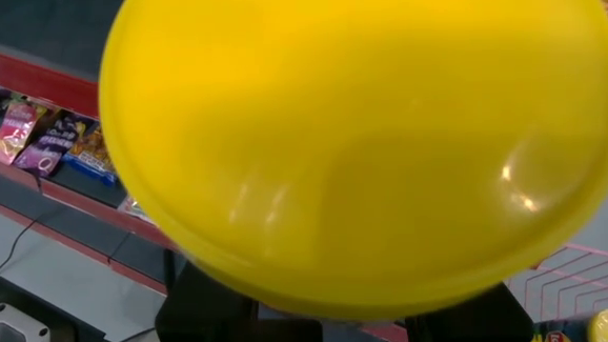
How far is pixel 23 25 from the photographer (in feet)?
1.337

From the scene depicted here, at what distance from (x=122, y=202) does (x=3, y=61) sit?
414mm

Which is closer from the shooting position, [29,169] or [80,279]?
[29,169]

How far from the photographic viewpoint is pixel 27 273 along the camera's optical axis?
1.197 metres

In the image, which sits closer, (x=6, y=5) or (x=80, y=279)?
(x=6, y=5)

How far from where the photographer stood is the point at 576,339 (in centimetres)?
31.9

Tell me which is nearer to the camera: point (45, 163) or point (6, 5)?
point (6, 5)

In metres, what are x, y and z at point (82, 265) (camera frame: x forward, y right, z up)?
(1.175, -0.766, -0.328)

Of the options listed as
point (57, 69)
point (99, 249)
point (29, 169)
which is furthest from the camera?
point (99, 249)

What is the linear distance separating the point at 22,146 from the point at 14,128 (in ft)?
0.211

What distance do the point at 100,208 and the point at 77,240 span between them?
0.523m

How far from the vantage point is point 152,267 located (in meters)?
1.075

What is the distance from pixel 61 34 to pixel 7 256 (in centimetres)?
123.0

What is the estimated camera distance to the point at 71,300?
114.5 cm

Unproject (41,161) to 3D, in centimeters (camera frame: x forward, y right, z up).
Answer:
(79.4, -61.6, 2.2)

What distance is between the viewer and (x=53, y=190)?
79.1 cm

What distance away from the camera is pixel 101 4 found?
0.432 metres

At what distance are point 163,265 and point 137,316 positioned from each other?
19.4 centimetres

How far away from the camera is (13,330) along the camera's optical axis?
1.131 ft

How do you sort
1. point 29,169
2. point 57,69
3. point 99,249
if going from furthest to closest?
point 99,249 > point 29,169 > point 57,69

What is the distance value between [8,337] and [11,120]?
29.01 inches

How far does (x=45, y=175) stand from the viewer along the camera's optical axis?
78.0 cm

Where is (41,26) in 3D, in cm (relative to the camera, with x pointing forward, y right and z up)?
(40.5, -31.4, 17.2)
